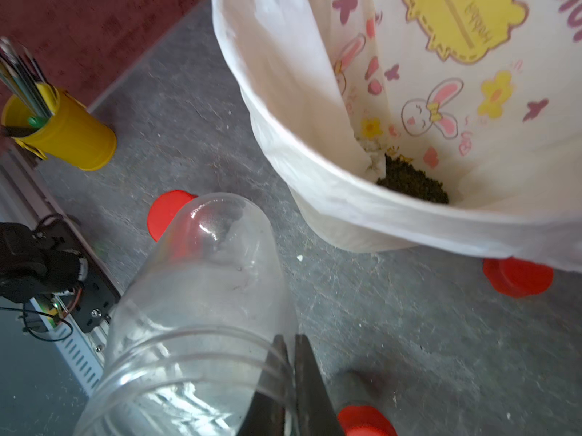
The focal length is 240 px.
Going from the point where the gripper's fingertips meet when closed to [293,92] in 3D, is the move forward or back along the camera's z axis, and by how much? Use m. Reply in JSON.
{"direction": "forward", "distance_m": 0.091}

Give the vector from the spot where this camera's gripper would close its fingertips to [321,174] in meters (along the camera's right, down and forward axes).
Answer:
(0.015, -0.068, 0.017)

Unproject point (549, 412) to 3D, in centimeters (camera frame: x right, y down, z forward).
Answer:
(32.6, 23.0, 32.0)

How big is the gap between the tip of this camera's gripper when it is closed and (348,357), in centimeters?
30.4

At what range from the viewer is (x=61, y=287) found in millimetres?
374

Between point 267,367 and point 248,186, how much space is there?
0.373 metres

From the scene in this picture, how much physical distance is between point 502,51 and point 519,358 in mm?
355

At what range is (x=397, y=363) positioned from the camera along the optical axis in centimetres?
34.8

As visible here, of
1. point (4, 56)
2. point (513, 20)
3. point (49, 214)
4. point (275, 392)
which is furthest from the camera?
point (49, 214)

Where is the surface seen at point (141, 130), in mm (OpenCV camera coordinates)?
(-296, -162, 475)

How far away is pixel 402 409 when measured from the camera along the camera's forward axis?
1.101 feet

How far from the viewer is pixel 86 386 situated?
37.5cm

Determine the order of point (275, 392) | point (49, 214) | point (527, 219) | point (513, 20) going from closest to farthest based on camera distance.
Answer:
point (275, 392)
point (527, 219)
point (513, 20)
point (49, 214)

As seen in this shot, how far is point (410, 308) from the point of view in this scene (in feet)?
1.185

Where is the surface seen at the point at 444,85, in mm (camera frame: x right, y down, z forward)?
(162, -131, 259)

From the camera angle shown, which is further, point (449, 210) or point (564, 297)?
point (564, 297)

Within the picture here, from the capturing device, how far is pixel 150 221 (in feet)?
0.936

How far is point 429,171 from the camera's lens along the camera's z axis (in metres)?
0.339

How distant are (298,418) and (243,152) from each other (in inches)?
16.53

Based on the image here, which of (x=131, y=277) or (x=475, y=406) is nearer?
(x=475, y=406)

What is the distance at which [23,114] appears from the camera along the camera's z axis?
1.261ft

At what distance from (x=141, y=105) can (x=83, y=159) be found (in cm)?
14.6

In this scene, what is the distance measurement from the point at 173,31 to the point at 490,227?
26.18 inches

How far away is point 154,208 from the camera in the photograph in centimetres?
28.9

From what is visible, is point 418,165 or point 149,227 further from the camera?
point 418,165

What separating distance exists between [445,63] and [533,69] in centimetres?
6.8

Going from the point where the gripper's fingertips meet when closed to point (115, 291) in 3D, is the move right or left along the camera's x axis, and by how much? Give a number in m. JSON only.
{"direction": "left", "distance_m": 0.294}
